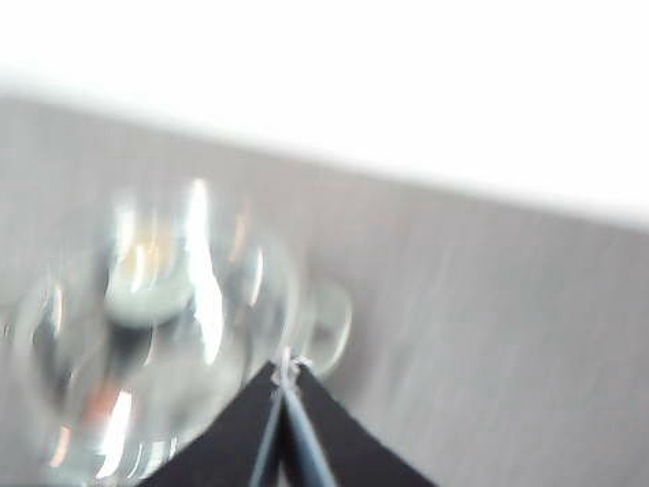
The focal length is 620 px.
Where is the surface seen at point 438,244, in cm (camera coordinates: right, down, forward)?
(13.6, 0.1, 74.2)

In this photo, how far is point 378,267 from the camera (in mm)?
714

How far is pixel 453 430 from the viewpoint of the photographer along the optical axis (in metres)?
0.560

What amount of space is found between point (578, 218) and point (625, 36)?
0.213 meters

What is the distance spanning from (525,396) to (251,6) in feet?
1.877

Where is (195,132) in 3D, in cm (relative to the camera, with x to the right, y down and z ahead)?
(-19.4, -16.7, 91.8)

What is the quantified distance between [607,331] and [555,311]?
2.04 inches

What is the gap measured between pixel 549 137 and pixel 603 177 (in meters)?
0.082

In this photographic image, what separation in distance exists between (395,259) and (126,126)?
1.555 feet

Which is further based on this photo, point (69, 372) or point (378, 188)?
point (378, 188)

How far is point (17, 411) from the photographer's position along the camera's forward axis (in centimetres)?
57.1

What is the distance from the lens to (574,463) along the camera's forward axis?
0.536 m

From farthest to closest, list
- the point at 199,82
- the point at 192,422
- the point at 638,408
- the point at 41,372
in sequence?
the point at 199,82
the point at 638,408
the point at 41,372
the point at 192,422

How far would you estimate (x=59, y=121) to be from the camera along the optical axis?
93.4 centimetres

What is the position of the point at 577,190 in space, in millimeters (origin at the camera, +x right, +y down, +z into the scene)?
(316, -66, 799)

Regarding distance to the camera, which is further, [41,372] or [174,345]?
[174,345]

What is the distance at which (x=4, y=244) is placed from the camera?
74.1cm

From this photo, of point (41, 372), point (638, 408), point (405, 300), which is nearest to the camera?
point (41, 372)

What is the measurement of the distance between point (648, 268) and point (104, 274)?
0.578m

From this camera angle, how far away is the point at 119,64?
938 millimetres

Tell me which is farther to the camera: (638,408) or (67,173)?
(67,173)

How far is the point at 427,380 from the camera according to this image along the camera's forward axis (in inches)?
23.60

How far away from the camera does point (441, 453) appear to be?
1.783 ft
